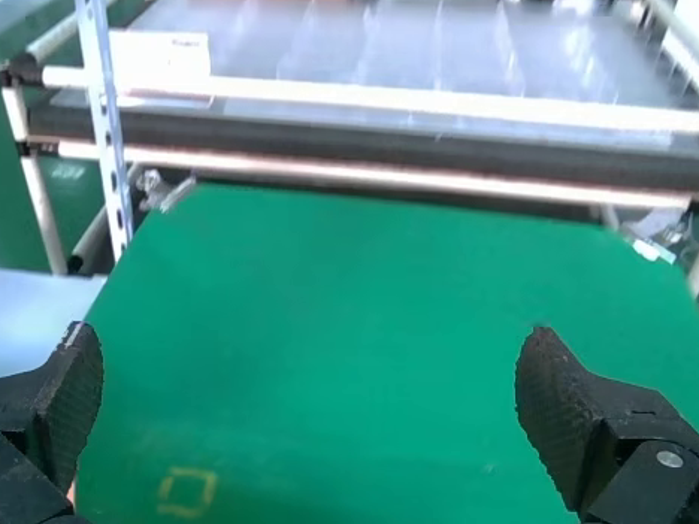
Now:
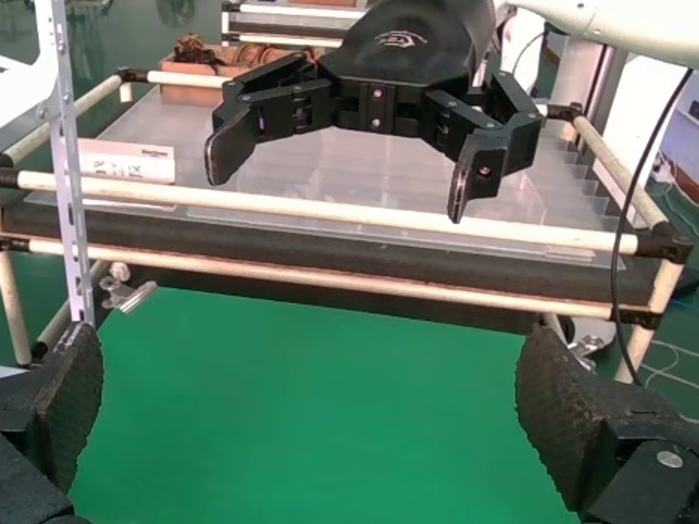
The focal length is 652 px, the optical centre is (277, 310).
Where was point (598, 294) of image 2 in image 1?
[677, 182]
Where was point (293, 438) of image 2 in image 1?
[353, 336]
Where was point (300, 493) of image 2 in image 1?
[365, 392]
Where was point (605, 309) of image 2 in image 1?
[684, 200]
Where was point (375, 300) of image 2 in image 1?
[428, 198]
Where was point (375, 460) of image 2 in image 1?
[443, 358]
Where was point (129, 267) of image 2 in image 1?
[164, 169]
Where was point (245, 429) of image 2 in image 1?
[301, 327]
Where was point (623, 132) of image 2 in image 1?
out of view
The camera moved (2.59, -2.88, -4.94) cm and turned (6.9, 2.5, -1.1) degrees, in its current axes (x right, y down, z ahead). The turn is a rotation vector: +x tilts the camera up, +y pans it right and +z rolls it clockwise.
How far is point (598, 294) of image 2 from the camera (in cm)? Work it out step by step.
In image 1: (677, 182)
Lens distortion: small
Corrected for the turn = (677, 182) rotated by (-6.9, -2.5, 1.1) degrees = (635, 271)
Disparity in x = 635 - 598 = 37 px
Pixels from centre = 635 - 277 = 358 px
Depth = (focal length * move right - pixels from centre * move ahead) / disparity = (652 * 2.59 - 358 * (-4.94)) / 37 = (1688.68 - (-1768.52)) / 37 = 3457.2 / 37 = 93.4 cm
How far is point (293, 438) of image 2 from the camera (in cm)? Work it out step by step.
In image 1: (353, 336)
Lens distortion: small
Corrected for the turn = (353, 336) rotated by (-6.9, -2.5, 1.1) degrees = (324, 416)
Disparity in x = 324 - 293 = 31 px
Pixels from centre = 324 - 277 = 47 px
Depth = (focal length * move right - pixels from centre * move ahead) / disparity = (652 * 2.59 - 47 * (-4.94)) / 31 = (1688.68 - (-232.18)) / 31 = 1920.86 / 31 = 62.0 cm
